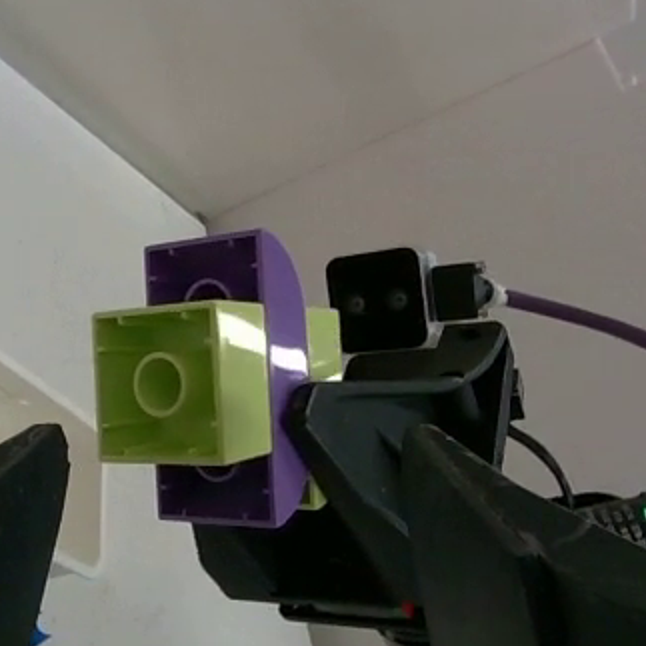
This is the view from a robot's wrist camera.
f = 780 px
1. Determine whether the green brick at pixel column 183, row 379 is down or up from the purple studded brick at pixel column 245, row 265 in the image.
down
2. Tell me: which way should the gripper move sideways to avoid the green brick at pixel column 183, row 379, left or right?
right
